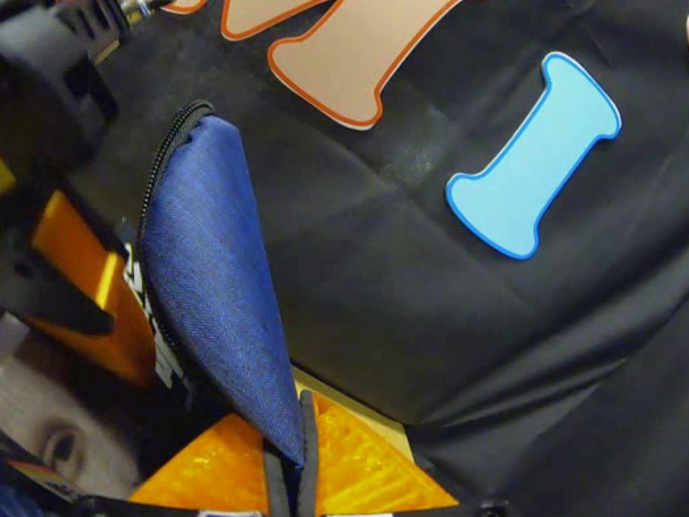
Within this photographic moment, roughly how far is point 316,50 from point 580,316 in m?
0.569

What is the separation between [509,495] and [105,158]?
3.191ft

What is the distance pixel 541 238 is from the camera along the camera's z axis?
0.518 m

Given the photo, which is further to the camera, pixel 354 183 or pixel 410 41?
pixel 354 183

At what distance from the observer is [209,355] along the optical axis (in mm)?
100

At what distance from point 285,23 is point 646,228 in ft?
1.967

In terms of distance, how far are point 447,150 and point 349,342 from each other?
12.30 inches

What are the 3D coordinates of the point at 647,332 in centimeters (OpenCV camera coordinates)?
(58.1, 17.4, 64.7)

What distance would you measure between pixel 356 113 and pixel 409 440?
608 millimetres

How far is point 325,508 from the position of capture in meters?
0.078

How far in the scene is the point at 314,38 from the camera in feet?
1.275

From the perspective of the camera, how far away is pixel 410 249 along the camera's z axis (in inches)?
20.24

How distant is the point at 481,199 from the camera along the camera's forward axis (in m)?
0.488

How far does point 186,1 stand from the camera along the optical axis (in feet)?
1.161

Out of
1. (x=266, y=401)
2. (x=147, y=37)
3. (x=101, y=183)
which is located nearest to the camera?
(x=266, y=401)

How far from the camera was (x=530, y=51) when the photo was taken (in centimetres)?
40.7

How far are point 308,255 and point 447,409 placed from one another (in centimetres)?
39.3

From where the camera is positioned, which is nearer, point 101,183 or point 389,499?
point 389,499

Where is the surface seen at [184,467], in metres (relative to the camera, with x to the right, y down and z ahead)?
(-0.037, 0.060, 0.088)

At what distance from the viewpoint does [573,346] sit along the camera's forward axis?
61.5 centimetres

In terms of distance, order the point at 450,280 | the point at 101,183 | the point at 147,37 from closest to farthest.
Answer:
the point at 147,37 → the point at 101,183 → the point at 450,280

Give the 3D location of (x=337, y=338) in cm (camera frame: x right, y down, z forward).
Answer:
(-0.8, 12.5, 56.8)
